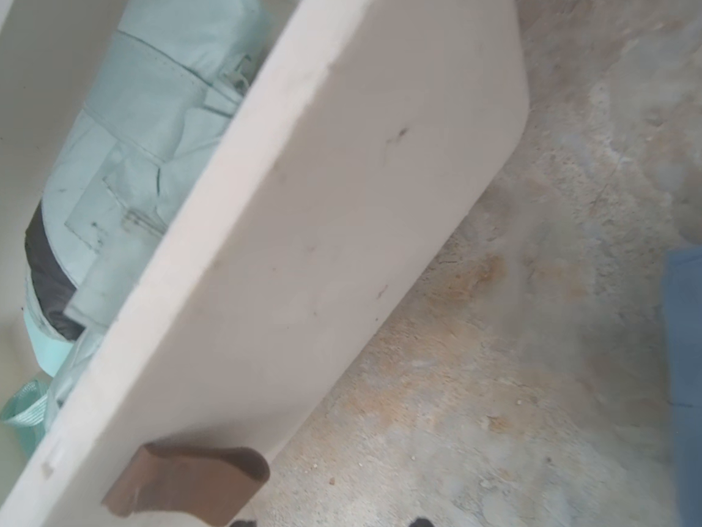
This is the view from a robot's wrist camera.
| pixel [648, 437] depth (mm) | 148 |
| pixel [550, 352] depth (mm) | 170 |
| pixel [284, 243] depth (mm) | 83 |
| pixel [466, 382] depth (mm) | 184 |
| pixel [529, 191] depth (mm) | 190 |
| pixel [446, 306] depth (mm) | 197 |
